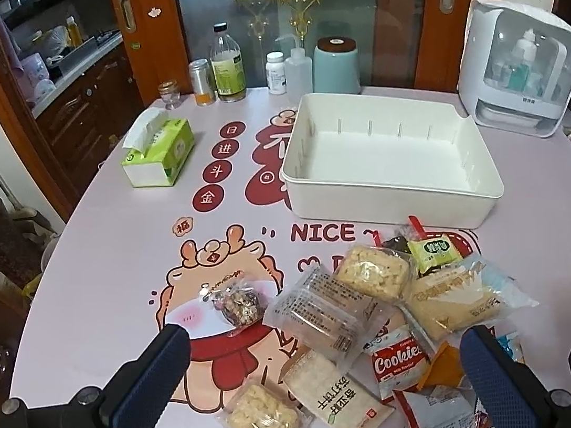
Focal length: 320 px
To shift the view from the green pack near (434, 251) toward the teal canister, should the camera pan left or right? left
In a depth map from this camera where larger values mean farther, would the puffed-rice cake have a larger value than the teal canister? no
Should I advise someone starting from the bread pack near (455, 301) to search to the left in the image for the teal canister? yes
